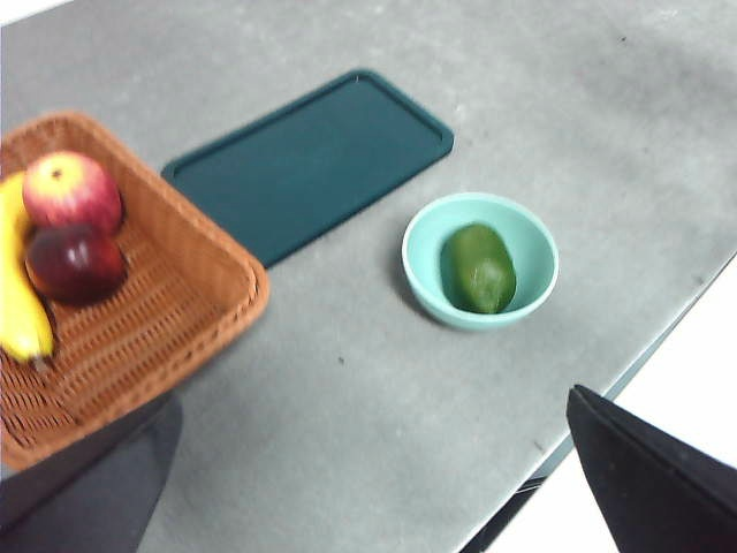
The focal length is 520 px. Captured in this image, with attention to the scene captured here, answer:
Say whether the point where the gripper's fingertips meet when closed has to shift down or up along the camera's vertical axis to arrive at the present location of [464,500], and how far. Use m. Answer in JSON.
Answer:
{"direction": "down", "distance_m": 0.122}

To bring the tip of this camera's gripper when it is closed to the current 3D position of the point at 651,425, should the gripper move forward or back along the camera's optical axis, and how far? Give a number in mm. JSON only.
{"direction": "back", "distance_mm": 23}

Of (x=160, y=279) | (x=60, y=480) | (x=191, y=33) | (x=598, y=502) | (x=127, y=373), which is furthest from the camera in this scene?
(x=191, y=33)

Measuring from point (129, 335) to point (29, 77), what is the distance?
1.243 feet

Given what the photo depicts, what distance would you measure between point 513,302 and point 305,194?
0.217m

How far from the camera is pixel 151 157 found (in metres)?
0.523

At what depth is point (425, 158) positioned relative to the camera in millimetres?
523

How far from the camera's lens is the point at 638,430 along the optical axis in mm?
97

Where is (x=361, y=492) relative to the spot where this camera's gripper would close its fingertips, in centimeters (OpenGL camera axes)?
(-1.2, -11.7, -23.4)

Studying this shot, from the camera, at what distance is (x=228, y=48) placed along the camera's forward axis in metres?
0.620

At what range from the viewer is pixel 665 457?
8.7 cm

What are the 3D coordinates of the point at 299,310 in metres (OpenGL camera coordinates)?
(-0.064, -0.028, -0.434)

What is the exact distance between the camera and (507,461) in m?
0.370

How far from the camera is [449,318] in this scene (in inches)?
15.95

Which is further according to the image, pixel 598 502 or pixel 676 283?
pixel 676 283

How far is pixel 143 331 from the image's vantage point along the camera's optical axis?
1.346ft

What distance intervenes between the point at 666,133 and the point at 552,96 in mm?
124

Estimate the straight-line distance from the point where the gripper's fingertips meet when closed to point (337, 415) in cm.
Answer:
27.4

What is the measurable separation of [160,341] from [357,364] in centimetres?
15.3

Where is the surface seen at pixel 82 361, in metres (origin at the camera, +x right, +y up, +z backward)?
(-0.222, -0.063, -0.396)

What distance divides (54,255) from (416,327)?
0.275 meters

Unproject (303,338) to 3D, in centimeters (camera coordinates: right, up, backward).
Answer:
(-6.0, -4.9, -42.0)

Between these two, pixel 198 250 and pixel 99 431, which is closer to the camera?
pixel 99 431

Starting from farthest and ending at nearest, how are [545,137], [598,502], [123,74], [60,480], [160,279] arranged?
[123,74]
[545,137]
[160,279]
[598,502]
[60,480]

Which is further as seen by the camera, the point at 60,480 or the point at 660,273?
the point at 660,273

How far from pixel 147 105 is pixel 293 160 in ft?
0.598

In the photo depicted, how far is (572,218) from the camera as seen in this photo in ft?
1.610
